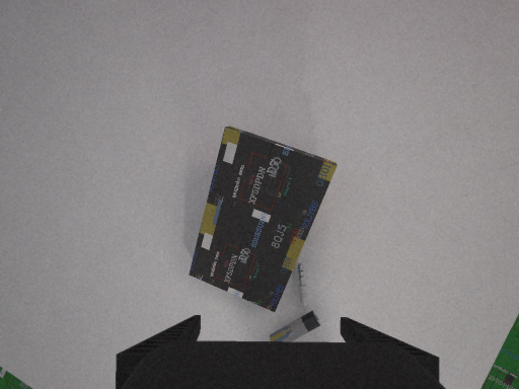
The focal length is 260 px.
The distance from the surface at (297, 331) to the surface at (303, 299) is 4.2 cm.
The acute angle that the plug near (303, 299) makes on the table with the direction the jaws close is 83 degrees.
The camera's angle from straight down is 7 degrees.
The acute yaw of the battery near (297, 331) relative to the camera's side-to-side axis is 31 degrees.
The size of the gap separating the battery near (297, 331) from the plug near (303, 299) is 0.9 cm.
